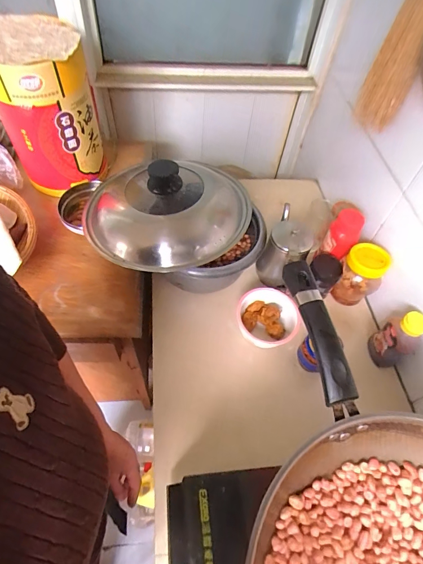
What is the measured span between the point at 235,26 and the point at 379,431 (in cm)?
74.3

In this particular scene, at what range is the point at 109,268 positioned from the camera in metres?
0.76

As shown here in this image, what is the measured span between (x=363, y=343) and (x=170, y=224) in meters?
0.50

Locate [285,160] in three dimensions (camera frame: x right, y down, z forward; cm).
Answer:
(26.1, -43.0, 122.2)

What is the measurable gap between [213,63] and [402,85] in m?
0.54

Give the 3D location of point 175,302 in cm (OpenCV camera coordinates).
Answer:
(-8.0, 4.5, 73.8)

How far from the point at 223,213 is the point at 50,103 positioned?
1.359ft

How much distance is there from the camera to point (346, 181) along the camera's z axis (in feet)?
3.49

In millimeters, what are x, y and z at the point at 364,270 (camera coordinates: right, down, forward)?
(300, -22, 673)

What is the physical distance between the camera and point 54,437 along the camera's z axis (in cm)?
24.0

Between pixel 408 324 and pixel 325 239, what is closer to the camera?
pixel 408 324

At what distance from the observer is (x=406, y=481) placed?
1.267ft

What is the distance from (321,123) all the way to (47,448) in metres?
1.04

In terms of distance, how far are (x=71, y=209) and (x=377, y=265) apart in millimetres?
680

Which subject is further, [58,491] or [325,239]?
[325,239]

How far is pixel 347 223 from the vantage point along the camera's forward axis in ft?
2.39

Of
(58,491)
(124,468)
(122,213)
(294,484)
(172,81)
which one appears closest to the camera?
(58,491)

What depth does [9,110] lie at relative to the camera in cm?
69.6

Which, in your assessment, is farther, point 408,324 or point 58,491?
point 408,324

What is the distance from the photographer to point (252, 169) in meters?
1.32

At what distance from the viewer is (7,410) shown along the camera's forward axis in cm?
21.8

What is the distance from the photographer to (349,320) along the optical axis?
30.35 inches

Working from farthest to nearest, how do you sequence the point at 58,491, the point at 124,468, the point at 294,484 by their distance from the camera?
the point at 124,468 > the point at 294,484 > the point at 58,491
